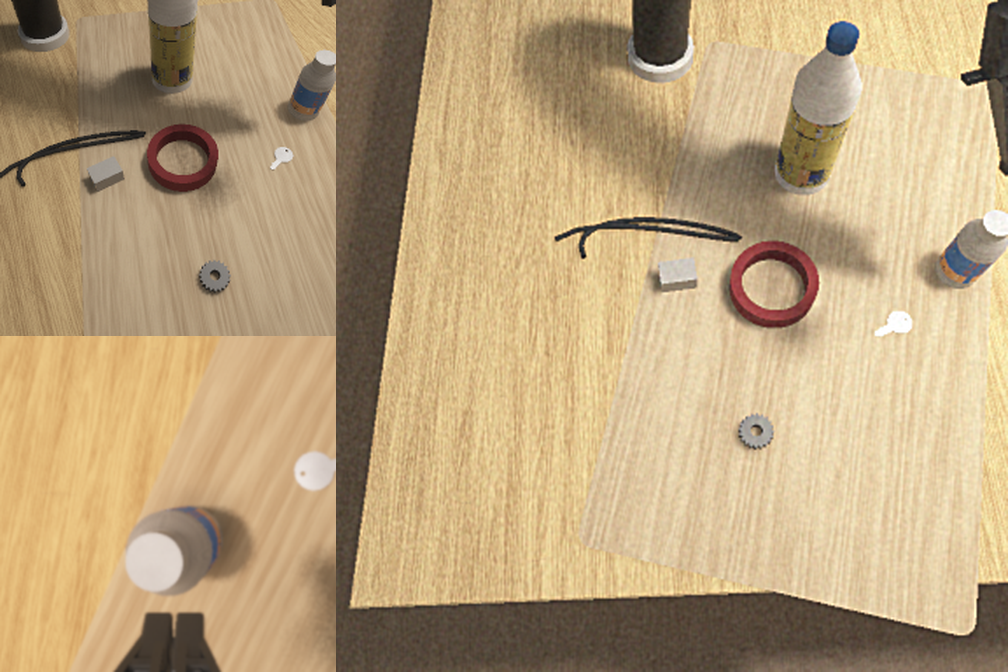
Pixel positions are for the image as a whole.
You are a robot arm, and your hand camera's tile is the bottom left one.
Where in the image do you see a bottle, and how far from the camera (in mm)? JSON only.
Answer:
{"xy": [172, 550], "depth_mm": 246}

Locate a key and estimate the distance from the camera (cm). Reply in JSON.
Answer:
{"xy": [321, 468], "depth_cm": 32.6}

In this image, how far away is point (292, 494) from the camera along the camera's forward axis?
33.4cm

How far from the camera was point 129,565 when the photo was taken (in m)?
0.251

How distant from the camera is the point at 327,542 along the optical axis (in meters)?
0.330

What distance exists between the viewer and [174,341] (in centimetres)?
34.9

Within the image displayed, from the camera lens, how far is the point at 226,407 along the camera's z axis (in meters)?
0.341

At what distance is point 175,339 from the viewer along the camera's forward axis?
0.349 metres
